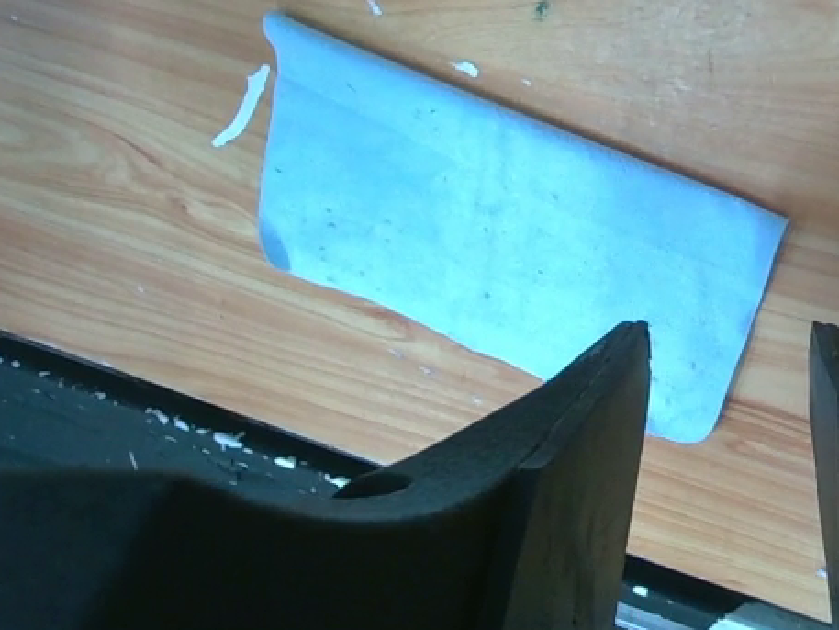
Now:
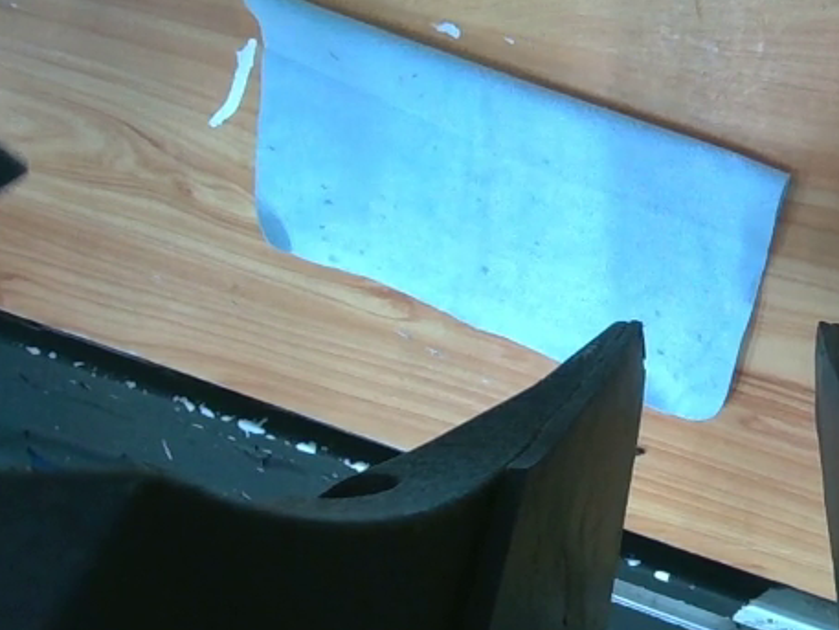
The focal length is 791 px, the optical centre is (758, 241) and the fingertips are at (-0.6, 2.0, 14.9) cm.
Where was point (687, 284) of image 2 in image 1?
[685, 316]
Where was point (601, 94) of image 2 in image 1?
[612, 137]
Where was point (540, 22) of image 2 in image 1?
[557, 67]
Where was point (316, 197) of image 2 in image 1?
[320, 220]
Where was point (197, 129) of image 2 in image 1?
[199, 148]
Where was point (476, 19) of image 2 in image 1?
[494, 60]
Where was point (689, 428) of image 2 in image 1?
[677, 451]
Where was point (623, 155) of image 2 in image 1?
[631, 194]
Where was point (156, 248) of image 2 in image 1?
[143, 262]
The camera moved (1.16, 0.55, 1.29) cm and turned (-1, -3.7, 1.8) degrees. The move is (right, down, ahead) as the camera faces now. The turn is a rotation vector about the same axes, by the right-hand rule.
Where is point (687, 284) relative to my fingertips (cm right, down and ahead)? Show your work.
In image 1: (685, 316)
Lens distortion: small
Without the rotation = (685, 316) rotated by (1, 3.7, -1.8) degrees = (739, 303)
Parallax in x = 739 − 687 = 52 px
Pixels from centre = 739 − 758 = -19 px
Depth = (focal length × move right − pixels from centre × move ahead) ÷ parallax = (791 × 1.16 − (-19) × 1.29) ÷ 52 = (917.56 − (-24.51)) ÷ 52 = 942.07 ÷ 52 = 18.1 cm
Right of the camera = (x − centre x) × depth ÷ focal length = (687 − 758) × 18.1 ÷ 791 = -1.6 cm
Down from the camera = (y − centre y) × depth ÷ focal length = (284 − 241) × 18.1 ÷ 791 = 1.0 cm
From the fingertips = (right, down, depth) − fingertips = (-1.6, 1.0, 18.1) − (-0.6, 2.0, 14.9) = (-1.0, -1.0, 3.2) cm
If I closed now, would that point be between the fingertips? no
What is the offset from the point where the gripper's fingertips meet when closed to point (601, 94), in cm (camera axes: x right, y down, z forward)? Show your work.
In image 1: (612, 137)
Lens distortion: small
Without the rotation = (612, 137) rotated by (1, 3.7, -1.8) degrees = (661, 128)
Parallax in x = 661 − 601 = 60 px
Pixels from centre = 661 − 758 = -97 px
Depth = (focal length × move right − pixels from centre × move ahead) ÷ parallax = (791 × 1.16 − (-97) × 1.29) ÷ 60 = (917.56 − (-125.13)) ÷ 60 = 1042.69 ÷ 60 = 17.4 cm
Right of the camera = (x − centre x) × depth ÷ focal length = (601 − 758) × 17.4 ÷ 791 = -3.5 cm
Down from the camera = (y − centre y) × depth ÷ focal length = (94 − 241) × 17.4 ÷ 791 = -3.2 cm
From the fingertips = (right, down, depth) − fingertips = (-3.5, -3.2, 17.4) − (-0.6, 2.0, 14.9) = (-2.9, -5.2, 2.5) cm
If I closed now, would that point be between the fingertips? no
